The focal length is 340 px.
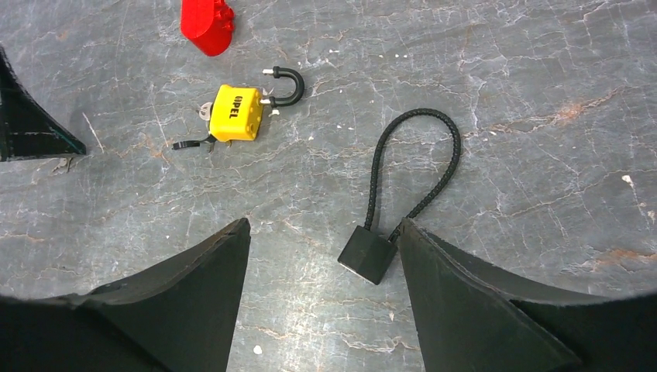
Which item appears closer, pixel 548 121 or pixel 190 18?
pixel 548 121

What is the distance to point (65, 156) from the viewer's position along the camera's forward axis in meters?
0.35

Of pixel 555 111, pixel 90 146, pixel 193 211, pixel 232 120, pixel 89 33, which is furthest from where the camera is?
pixel 89 33

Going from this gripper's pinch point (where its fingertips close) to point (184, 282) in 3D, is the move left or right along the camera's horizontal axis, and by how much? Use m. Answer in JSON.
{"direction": "left", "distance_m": 0.034}

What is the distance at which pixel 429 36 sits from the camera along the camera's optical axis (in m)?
0.28

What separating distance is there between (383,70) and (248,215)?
0.17m

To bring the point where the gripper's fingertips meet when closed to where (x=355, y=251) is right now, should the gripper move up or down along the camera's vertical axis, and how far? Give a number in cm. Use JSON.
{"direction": "down", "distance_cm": 2.9}

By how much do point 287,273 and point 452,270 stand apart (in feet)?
0.66

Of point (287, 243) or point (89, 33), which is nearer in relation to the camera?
point (287, 243)

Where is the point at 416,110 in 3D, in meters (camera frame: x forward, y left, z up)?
(0.264, -0.071, 0.061)

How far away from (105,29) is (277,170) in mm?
317

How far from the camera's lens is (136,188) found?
1.117 feet

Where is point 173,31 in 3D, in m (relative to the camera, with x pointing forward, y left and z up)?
(0.373, 0.173, 0.175)

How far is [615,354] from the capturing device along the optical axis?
42 mm

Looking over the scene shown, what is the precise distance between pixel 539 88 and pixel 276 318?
10.41 inches

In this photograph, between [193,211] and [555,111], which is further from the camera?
[193,211]

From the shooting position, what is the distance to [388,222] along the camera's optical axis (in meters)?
0.26

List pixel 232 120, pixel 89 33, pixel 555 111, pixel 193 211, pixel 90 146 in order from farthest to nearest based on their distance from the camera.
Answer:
pixel 89 33 > pixel 90 146 > pixel 193 211 > pixel 232 120 > pixel 555 111

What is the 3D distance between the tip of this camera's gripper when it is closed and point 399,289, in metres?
0.12

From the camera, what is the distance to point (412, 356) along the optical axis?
230 mm

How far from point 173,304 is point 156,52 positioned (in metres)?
0.38

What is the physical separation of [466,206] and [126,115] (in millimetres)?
359

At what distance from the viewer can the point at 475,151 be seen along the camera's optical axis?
9.71 inches

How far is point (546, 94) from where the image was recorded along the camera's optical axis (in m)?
0.24

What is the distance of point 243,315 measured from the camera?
0.903 ft

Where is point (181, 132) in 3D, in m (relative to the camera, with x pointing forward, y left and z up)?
(0.338, 0.147, 0.056)

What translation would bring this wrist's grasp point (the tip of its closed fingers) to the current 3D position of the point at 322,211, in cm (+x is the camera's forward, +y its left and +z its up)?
(12.4, 0.2, -0.3)
